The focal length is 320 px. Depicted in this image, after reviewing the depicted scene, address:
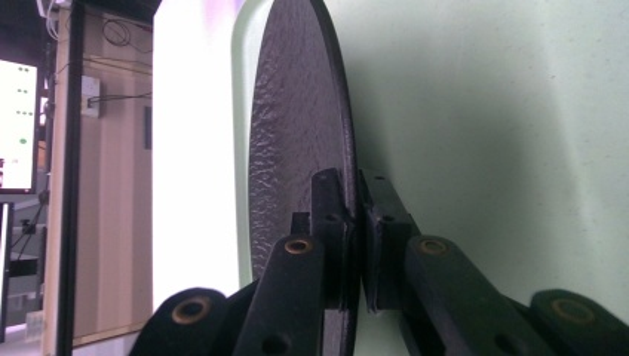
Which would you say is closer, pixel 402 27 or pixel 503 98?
pixel 503 98

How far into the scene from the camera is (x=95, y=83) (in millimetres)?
1440

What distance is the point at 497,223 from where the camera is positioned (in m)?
0.13

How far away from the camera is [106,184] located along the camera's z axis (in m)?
1.41

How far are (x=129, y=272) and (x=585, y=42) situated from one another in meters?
1.64

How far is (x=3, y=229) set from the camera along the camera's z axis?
1465 mm

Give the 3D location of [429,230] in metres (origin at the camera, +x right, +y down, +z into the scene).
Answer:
(0.054, 0.025, 0.151)

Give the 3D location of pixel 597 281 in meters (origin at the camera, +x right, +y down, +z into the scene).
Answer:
(0.093, 0.034, 0.106)

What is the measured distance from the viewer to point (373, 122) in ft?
0.59

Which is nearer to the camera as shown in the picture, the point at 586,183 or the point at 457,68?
the point at 586,183

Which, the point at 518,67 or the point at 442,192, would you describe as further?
the point at 442,192

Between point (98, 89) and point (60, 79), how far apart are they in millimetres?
146

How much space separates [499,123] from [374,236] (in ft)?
0.28

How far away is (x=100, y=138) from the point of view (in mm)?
1421

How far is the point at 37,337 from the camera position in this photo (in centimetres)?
119.4

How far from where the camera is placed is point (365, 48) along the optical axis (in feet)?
0.61

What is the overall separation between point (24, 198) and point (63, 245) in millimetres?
689

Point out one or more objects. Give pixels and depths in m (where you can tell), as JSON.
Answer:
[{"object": "plate", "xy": [295, 125]}, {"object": "tray", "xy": [482, 147], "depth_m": 0.135}]
